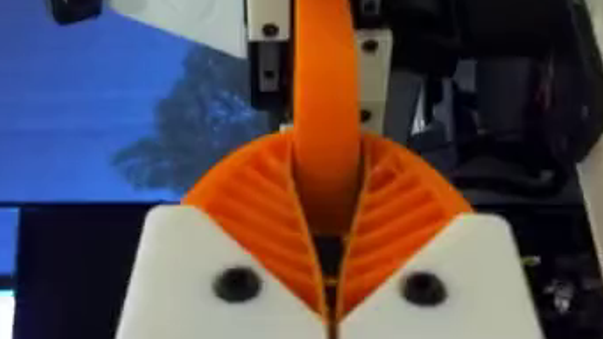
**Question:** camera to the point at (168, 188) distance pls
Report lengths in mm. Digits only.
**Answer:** 2652

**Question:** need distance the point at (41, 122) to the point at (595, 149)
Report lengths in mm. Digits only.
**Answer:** 2616

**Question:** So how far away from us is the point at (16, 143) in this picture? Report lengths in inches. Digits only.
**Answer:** 104.4

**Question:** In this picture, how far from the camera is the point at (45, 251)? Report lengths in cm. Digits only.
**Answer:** 147.7

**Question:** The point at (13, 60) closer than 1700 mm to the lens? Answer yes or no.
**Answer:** no

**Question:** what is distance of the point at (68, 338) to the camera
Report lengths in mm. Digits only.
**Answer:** 1427

